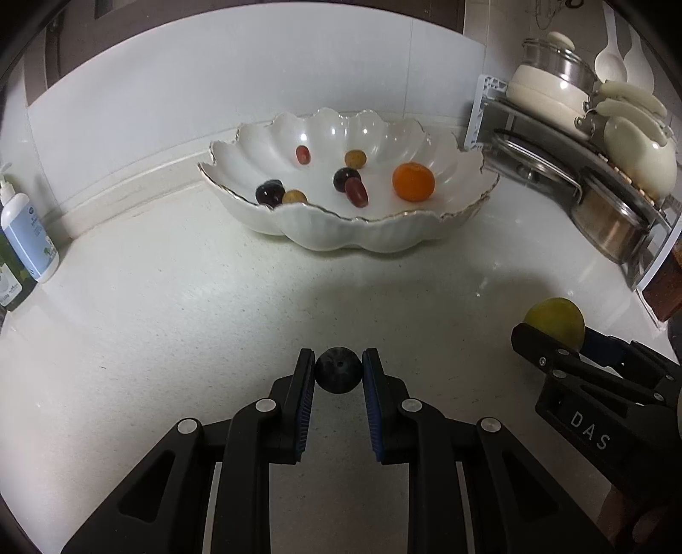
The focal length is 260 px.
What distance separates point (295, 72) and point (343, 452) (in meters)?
0.41

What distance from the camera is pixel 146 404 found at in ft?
0.41

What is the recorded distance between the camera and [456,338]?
166 millimetres

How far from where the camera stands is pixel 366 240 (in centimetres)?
16.9

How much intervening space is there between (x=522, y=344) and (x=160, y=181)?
428mm

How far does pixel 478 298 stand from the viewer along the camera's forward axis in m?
0.19

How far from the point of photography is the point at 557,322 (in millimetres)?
124

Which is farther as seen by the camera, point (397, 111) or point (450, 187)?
point (397, 111)

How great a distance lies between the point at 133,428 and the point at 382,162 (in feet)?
1.23

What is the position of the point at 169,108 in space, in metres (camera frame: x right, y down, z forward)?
(-0.218, -0.233, 0.224)

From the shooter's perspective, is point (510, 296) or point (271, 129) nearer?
point (510, 296)

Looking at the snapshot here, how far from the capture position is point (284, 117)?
0.955 feet

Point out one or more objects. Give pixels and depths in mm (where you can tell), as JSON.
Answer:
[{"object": "soap bottle", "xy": [28, 239]}, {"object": "small dark round fruit", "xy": [338, 370], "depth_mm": 114}, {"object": "white scalloped bowl", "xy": [362, 230], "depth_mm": 153}, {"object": "white countertop", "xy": [171, 333], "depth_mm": 162}]

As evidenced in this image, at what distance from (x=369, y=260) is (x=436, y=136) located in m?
0.21

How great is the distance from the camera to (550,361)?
97 mm

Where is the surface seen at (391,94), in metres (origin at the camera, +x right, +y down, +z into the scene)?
(0.086, -0.314, 0.332)

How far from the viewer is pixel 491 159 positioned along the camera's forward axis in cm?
41.8

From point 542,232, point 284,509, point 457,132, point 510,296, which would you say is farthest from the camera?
point 457,132
